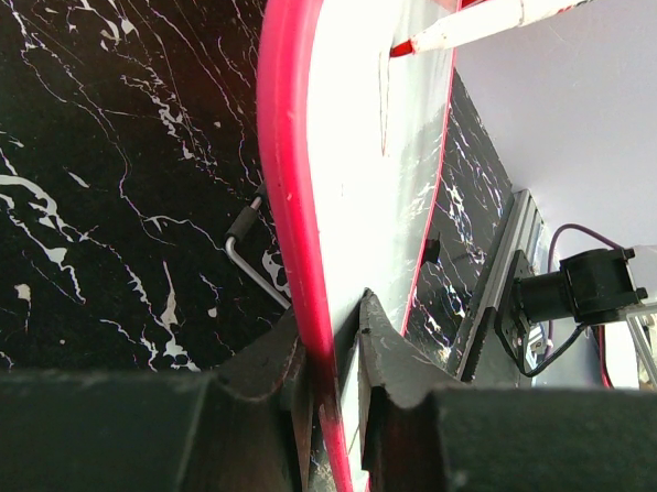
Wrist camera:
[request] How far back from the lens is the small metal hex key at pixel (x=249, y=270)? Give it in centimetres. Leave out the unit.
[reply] 27.0
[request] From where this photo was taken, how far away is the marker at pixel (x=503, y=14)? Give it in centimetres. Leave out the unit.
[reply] 11.4
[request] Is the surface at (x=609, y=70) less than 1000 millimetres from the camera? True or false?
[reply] true
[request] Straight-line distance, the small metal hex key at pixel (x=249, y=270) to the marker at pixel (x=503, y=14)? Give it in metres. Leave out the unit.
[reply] 0.199
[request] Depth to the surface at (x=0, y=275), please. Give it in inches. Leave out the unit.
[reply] 6.9
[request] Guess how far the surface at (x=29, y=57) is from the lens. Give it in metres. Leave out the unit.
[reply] 0.210
